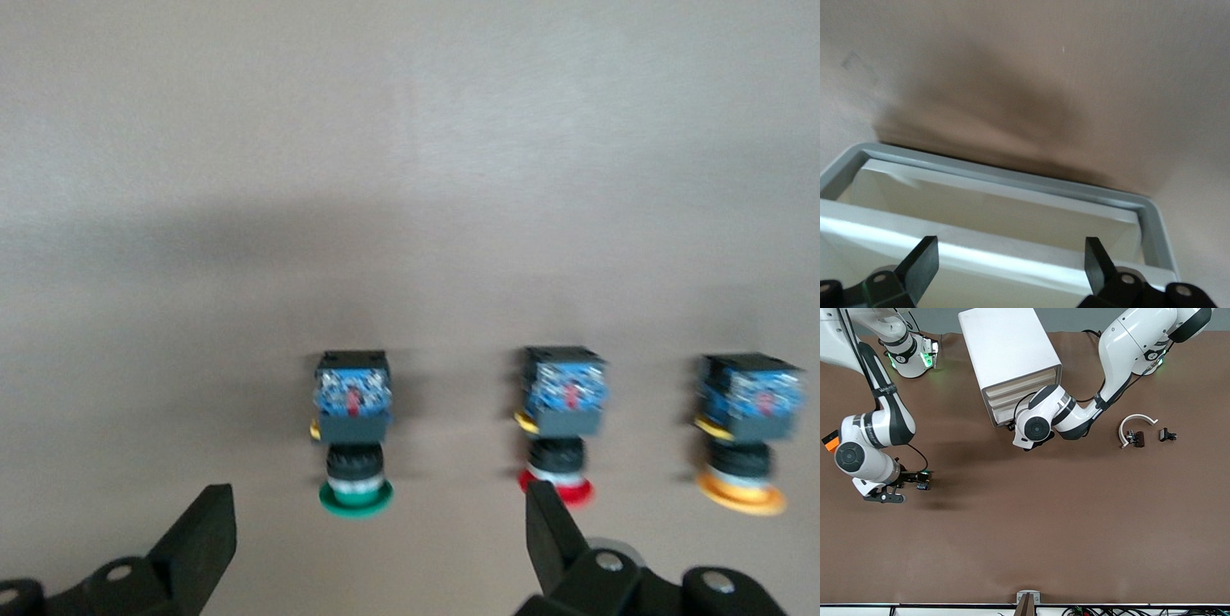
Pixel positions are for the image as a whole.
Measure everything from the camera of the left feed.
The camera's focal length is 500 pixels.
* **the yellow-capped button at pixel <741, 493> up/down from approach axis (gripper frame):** Down 4.7cm
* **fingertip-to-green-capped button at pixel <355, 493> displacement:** Left 1.7cm; down 4.0cm; forward 7.7cm
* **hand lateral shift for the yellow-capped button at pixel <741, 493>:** Right 18.3cm
